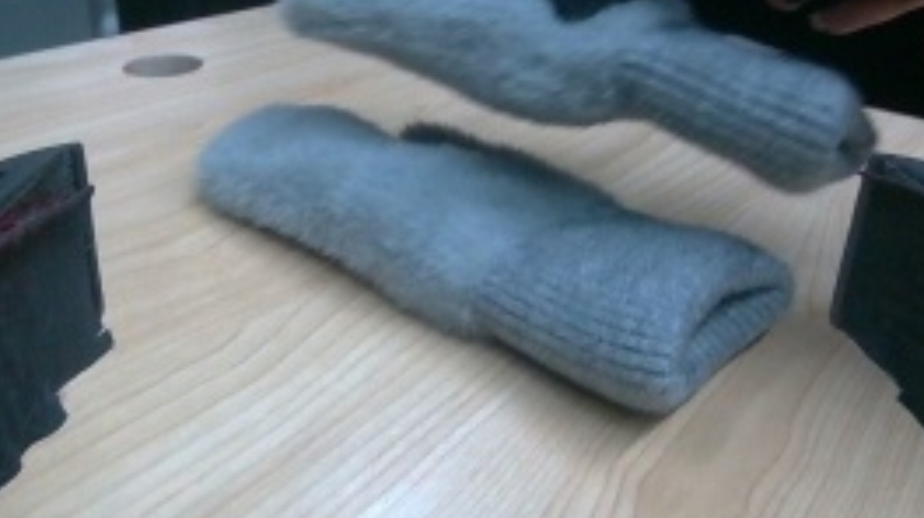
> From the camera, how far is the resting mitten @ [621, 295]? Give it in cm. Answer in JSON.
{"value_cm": 20.1}
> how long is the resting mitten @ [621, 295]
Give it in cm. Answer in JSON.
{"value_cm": 20.2}
